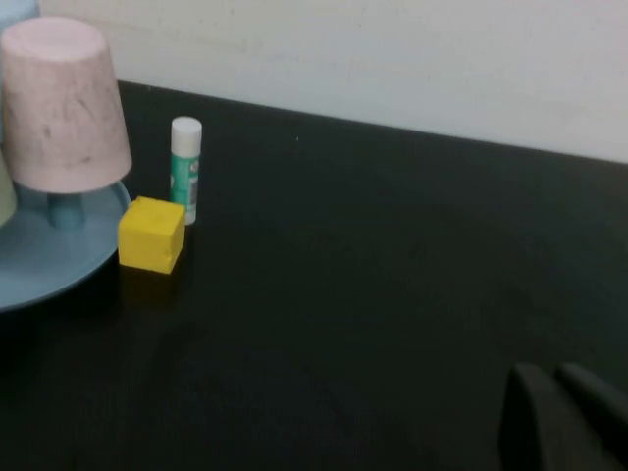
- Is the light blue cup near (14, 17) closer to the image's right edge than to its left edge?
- no
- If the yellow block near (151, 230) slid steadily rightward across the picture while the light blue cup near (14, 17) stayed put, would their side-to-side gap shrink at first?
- no
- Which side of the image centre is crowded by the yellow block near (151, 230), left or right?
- left
